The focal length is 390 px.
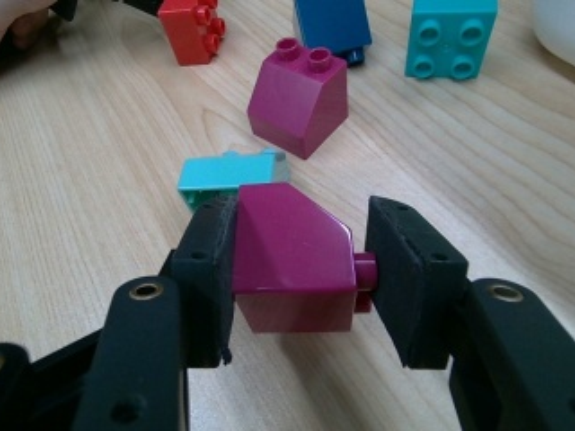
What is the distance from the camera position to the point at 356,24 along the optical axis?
18.2 cm

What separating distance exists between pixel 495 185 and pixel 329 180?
2.37 inches

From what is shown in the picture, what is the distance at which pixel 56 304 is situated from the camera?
144 mm

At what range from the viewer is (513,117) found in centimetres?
16.3

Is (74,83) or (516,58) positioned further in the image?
(74,83)

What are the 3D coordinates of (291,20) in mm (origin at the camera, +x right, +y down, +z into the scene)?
(2, -115, 229)

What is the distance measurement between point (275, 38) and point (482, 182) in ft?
0.455

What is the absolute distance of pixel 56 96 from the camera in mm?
224

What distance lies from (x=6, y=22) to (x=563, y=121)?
28.8 centimetres

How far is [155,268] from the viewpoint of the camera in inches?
5.79

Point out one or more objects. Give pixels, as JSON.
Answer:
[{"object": "magenta block", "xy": [291, 264]}]

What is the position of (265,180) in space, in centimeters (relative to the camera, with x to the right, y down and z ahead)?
(-0.6, -1.0, 10.6)

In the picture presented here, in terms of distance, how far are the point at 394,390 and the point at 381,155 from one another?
0.293ft

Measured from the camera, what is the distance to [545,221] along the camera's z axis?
135 millimetres

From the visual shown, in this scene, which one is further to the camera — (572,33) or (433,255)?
(572,33)

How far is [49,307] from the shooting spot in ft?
0.472

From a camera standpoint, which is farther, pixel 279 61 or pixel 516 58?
pixel 516 58

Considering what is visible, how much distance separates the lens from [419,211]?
0.473ft
